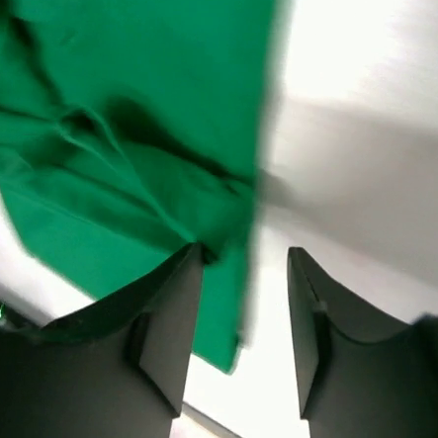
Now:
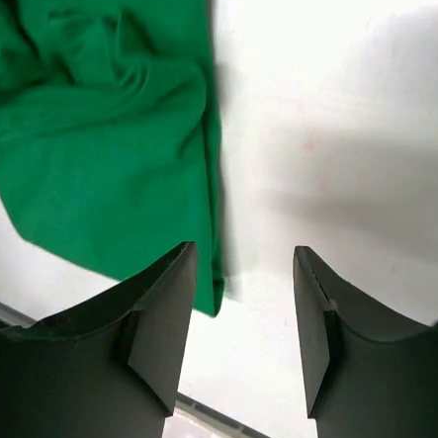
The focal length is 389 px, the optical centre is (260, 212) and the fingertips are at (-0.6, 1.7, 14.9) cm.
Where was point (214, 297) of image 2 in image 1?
[231, 354]
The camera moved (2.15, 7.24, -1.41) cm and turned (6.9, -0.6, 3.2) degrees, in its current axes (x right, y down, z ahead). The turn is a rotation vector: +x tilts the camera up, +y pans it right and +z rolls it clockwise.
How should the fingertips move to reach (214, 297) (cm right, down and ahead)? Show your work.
In image 1: (231, 354)
Lens distortion: small
Corrected for the turn = (231, 354) rotated by (-6.9, 0.6, -3.2) degrees = (243, 411)
Shift in y = 411 - 297 = 114 px
Pixels from centre = 411 - 212 = 199 px
Depth = (focal length × move down - pixels from centre × move ahead) / shift = (389 × 7.24 - 199 × (-1.41)) / 114 = (2816.36 - (-280.59)) / 114 = 3096.95 / 114 = 27.2 cm
Right of the camera = (x - centre x) × depth / focal length = (214 - 260) × 27.2 / 389 = -3.2 cm
Down from the camera = (y - centre y) × depth / focal length = (297 - 212) × 27.2 / 389 = 5.9 cm
From the fingertips = (right, down, depth) - fingertips = (-3.2, 5.9, 27.2) - (-0.6, 1.7, 14.9) = (-2.6, 4.2, 12.3) cm
Would the fingertips close on that exact spot? no
